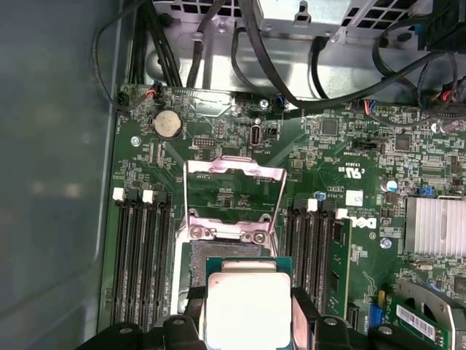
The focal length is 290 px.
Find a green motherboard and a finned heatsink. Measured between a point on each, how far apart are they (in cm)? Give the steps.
Green motherboard: pixel (332, 162), depth ~ 22.1 cm
Finned heatsink: pixel (435, 222), depth ~ 20.8 cm
Difference across the image ~ 8.4 cm
Depth difference = 22.1 - 20.8 = 1.3 cm
Distance = sqrt(difference across the image**2 + depth difference**2) = sqrt(8.4**2 + 1.3**2) = 8.5 cm
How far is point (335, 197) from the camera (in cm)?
22.0
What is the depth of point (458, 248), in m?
0.208
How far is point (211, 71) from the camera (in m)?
0.237
